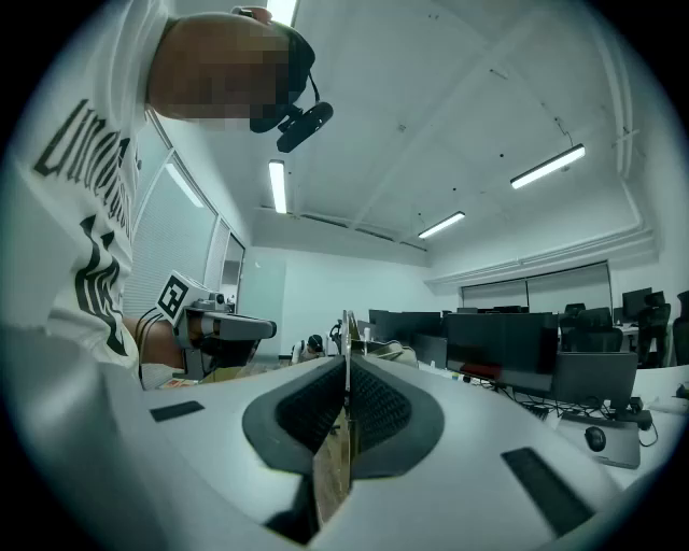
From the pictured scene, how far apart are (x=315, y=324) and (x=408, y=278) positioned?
2.91 meters

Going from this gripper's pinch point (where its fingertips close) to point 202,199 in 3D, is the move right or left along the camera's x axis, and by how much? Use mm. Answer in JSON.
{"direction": "left", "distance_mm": 1736}

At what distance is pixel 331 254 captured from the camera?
13.243 ft

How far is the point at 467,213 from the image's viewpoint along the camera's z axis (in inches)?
127.79

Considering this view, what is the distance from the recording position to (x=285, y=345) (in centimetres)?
324.0

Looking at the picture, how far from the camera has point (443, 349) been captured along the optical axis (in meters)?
1.13

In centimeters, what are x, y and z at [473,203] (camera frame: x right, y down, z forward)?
(278.2, -159.8, 287.2)

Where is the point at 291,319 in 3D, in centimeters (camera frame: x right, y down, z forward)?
(-121.5, 93.7, 340.4)

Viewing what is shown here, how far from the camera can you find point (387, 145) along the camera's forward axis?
6.683 ft

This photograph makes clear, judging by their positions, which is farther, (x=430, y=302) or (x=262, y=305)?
(x=430, y=302)

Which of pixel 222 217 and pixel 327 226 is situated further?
pixel 327 226

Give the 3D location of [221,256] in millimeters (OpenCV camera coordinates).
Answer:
(-1934, -306, 2140)

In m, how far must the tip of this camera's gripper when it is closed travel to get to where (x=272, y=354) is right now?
3.72

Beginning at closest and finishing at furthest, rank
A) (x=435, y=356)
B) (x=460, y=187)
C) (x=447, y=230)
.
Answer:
(x=435, y=356) → (x=460, y=187) → (x=447, y=230)

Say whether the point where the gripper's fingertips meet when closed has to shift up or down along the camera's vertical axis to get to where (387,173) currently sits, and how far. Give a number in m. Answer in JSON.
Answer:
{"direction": "up", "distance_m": 1.790}

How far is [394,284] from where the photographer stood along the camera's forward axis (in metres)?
4.39

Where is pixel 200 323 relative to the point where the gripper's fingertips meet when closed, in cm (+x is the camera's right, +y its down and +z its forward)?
(-20.6, 1.6, 7.9)

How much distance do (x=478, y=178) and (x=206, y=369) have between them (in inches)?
149.35

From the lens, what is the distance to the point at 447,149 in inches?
72.64

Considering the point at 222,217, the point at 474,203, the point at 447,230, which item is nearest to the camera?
the point at 222,217

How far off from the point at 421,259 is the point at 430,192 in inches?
99.65

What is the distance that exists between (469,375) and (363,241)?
403.2 centimetres

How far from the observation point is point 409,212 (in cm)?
370.3

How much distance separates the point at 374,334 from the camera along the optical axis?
7.705 ft

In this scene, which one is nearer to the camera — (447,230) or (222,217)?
(222,217)

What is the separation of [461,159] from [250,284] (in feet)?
15.09

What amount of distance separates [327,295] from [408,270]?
253.4cm
